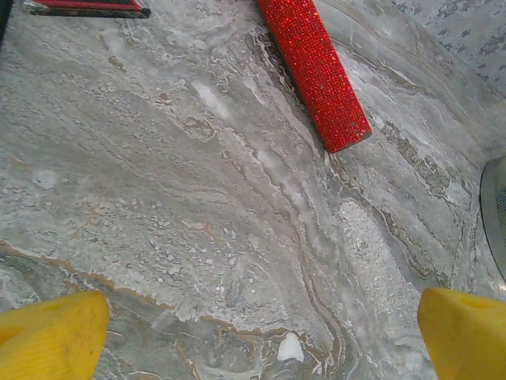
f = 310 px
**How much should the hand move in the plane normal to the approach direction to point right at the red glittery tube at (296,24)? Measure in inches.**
Right 1.0 in / up 3.3 in

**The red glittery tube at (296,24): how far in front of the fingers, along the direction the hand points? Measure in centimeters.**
20.2 cm

